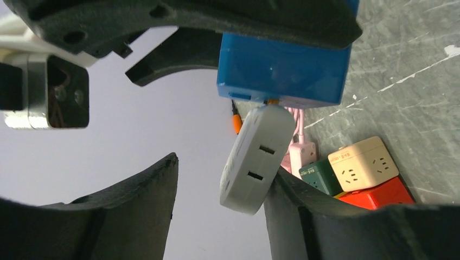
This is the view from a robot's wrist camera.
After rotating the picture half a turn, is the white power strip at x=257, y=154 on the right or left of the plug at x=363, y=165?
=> Right
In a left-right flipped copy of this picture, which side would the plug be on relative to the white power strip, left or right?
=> Left
